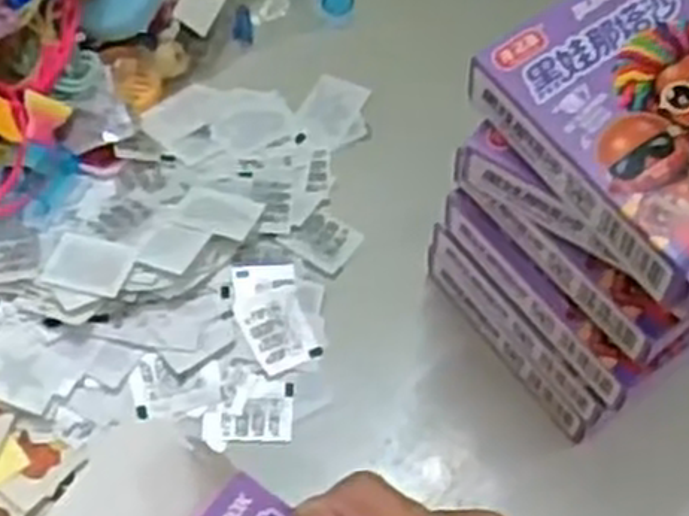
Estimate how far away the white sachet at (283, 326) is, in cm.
42.6
